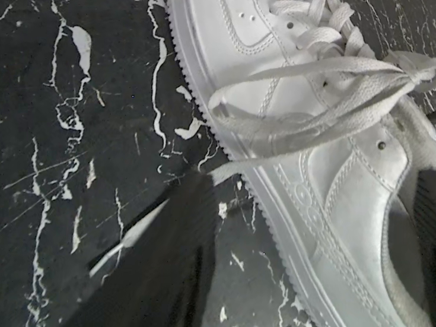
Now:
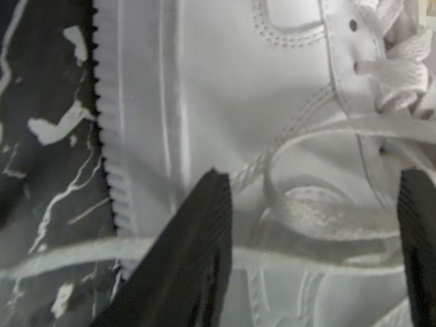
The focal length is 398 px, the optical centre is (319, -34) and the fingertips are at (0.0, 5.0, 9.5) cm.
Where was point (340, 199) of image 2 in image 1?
[305, 117]
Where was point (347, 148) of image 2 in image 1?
[304, 89]
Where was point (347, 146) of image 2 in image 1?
[304, 88]
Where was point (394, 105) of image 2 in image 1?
[320, 56]
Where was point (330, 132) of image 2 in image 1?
[289, 84]
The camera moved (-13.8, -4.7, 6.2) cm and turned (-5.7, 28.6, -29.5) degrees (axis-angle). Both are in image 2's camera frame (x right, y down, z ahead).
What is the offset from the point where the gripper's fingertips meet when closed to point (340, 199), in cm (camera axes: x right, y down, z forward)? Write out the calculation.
Same point in image 1: (305, 117)
Lens distortion: small
With the camera's turn undone = (305, 117) rotated by (5.7, -28.6, 29.5) degrees = (15, 13)
Parallax in x = 15 - 340 = -325 px
Pixels from centre = 15 - 319 = -304 px
Depth = (focal length * move right - pixels from centre * move ahead) / parallax = (398 * (-13.8) - (-304) * 6.2) / (-325) = (-5492.4 - (-1884.8)) / (-325) = -3607.6 / (-325) = 11.1 cm
Right of the camera ≈ 0.6 cm
Down from the camera ≈ 6.1 cm
From the fingertips = (right, down, depth) - fingertips = (0.6, 6.1, 11.1) - (0.0, 5.0, 9.5) = (0.6, 1.1, 1.6) cm
If I closed now, would that point be between the fingertips? maybe
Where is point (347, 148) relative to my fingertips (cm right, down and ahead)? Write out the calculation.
Same point in image 1: (304, 89)
Lens distortion: small
With the camera's turn undone = (304, 89) rotated by (5.7, -28.6, 29.5) degrees = (31, -16)
Parallax in x = 31 - 347 = -316 px
Pixels from centre = 31 - 319 = -288 px
Depth = (focal length * move right - pixels from centre * move ahead) / parallax = (398 * (-13.8) - (-288) * 6.2) / (-316) = (-5492.4 - (-1785.6)) / (-316) = -3706.8 / (-316) = 11.7 cm
Right of the camera ≈ 0.8 cm
Down from the camera ≈ 5.0 cm
From the fingertips = (right, down, depth) - fingertips = (0.8, 5.0, 11.7) - (0.0, 5.0, 9.5) = (0.8, 0.0, 2.2) cm
If I closed now, would that point be between the fingertips? no
